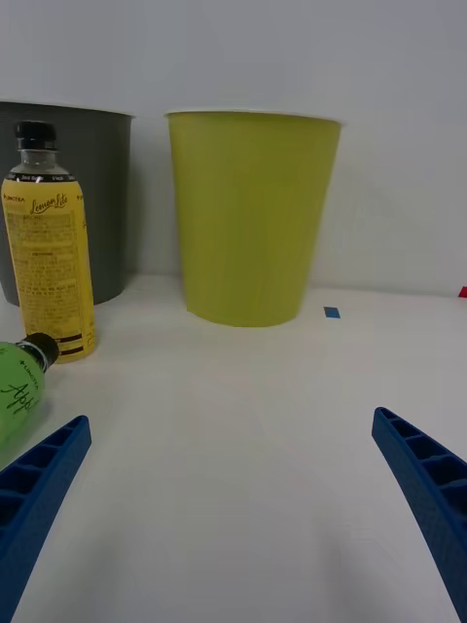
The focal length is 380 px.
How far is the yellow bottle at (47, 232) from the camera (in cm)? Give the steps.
Physical span ≈ 20.5 cm
Opposite edges: (31, 121), (67, 361)
Span in the image = √((67 - 31)² + (361 - 121)²) = 243 px
Distance from the camera = focal length · physical span / span in the image = 380 · 20.5 / 243 = 32.1 cm
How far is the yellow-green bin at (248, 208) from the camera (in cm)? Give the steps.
Physical span ≈ 22.5 cm
Opposite edges: (246, 325), (254, 112)
Span in the image = √((254 - 246)² + (325 - 112)²) = 213 px
Distance from the camera = focal length · physical span / span in the image = 380 · 22.5 / 213 = 40.1 cm
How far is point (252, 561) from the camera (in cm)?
19.6
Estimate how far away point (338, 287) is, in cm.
60.9
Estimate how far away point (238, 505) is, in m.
0.227
